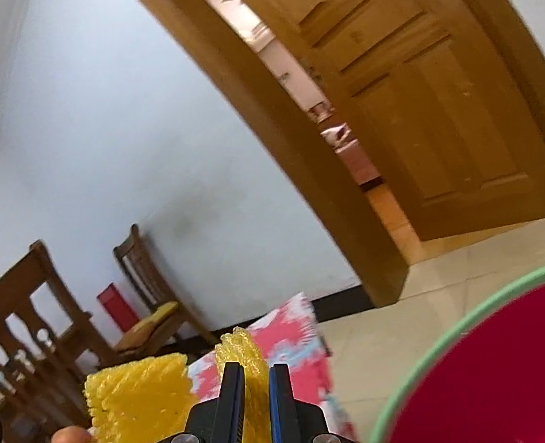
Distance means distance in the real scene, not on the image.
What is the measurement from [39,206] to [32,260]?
2.27 m

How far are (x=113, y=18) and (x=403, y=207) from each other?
1611 millimetres

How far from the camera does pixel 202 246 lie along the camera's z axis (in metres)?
1.75

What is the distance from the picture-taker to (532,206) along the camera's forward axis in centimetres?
110.4

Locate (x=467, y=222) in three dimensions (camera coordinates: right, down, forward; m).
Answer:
(0.848, -0.023, 1.382)

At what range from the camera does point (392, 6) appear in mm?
1068

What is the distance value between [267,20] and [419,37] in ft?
2.31

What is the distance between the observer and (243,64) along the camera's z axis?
125.9 centimetres

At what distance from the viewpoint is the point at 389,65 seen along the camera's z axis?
124.1 cm

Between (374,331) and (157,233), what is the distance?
1234mm

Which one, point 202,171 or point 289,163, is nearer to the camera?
point 289,163

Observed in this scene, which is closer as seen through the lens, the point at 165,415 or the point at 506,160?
the point at 165,415

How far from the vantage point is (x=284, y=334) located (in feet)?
1.39

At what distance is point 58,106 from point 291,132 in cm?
148.1

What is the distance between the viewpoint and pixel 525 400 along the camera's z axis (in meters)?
0.25

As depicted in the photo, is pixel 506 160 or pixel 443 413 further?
pixel 506 160

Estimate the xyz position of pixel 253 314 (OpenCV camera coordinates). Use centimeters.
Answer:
(-10.1, 48.9, 182.9)

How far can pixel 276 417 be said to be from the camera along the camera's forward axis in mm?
83

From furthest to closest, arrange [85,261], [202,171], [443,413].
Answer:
[85,261], [202,171], [443,413]

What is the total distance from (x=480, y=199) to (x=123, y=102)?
1.63 meters

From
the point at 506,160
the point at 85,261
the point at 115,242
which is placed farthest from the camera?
the point at 85,261

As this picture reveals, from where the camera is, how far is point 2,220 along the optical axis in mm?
2222

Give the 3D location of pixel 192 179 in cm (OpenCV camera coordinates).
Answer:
(-35.6, -19.5, 156.1)
